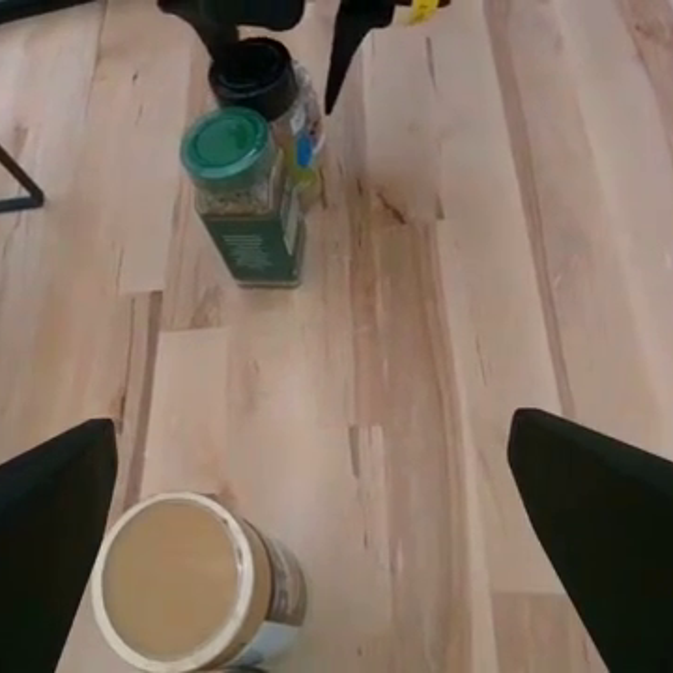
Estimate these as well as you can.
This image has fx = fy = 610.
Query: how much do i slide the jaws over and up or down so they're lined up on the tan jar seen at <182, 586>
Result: Left: 0.035 metres; down: 0.090 metres
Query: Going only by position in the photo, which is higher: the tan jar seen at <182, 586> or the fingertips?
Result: The fingertips
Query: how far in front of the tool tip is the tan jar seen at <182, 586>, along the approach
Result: 0.065 metres
